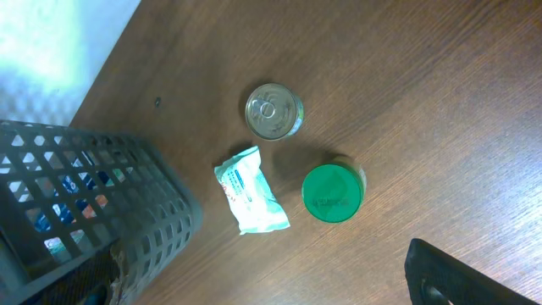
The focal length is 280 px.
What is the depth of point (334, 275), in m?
0.391
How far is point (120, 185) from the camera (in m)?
0.366
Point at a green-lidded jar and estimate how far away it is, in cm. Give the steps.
Pixel: (334, 187)
Edge pixels: (323, 165), (349, 218)
Span in the image = √((349 - 323)² + (218 - 165)²) = 59 px
Real span ≈ 6.3 cm
Distance from the camera = focal length × real span / span in the image = 280 × 6.3 / 59 = 29.9 cm
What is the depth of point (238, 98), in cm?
42.1
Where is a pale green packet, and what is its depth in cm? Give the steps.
Pixel: (257, 208)
Edge pixels: (234, 156), (266, 231)
Span in the image = √((266 - 234)² + (231 - 156)²) = 82 px
Real span ≈ 11.6 cm
Distance from the camera = focal length × real span / span in the image = 280 × 11.6 / 82 = 39.6 cm
